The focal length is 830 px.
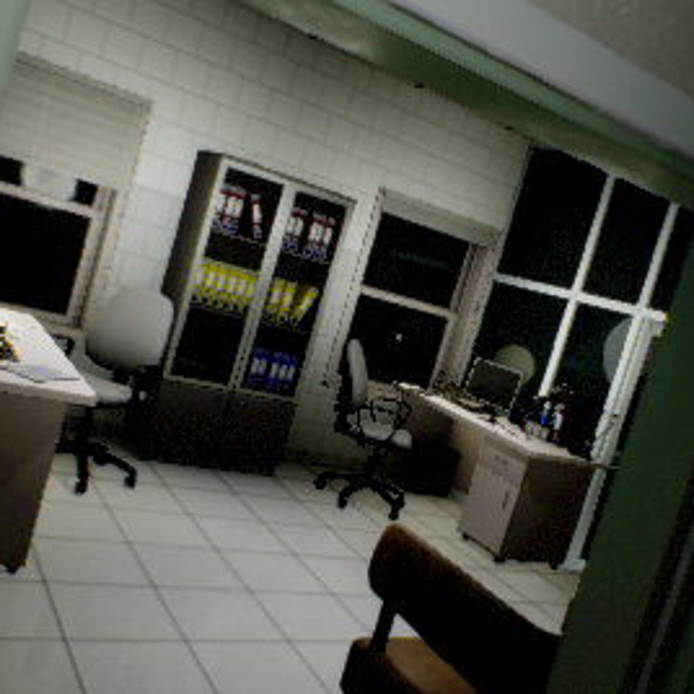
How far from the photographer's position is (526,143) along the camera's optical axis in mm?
7522

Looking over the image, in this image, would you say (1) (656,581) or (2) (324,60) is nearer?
(1) (656,581)

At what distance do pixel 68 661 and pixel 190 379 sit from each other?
2.92 meters

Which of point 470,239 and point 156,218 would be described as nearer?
point 156,218

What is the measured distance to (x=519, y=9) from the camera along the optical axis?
1274 mm

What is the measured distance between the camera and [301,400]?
702 centimetres

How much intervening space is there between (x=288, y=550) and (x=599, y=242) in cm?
355

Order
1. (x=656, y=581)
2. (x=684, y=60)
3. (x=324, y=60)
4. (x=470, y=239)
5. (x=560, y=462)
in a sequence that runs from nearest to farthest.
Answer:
(x=684, y=60)
(x=656, y=581)
(x=560, y=462)
(x=324, y=60)
(x=470, y=239)

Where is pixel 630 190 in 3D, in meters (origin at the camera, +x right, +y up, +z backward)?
(2.25, 1.23, -6.42)

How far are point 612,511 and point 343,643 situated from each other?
2.35m

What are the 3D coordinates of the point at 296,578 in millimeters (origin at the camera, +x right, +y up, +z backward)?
(-265, -1279, -4573)

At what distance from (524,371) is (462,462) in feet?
3.22

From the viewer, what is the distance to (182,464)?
20.0 ft

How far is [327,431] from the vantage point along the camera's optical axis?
284 inches

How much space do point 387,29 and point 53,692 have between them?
2.65 m

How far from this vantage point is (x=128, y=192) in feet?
19.5

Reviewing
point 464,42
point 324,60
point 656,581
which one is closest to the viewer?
point 464,42

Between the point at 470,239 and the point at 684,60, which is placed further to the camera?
the point at 470,239

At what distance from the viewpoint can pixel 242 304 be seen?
619 cm

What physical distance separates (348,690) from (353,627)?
4.87ft

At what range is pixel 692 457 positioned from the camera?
1.77 metres

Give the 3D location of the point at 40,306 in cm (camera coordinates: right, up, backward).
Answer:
(-217, 28, -602)

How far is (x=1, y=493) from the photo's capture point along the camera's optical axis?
3.63 meters
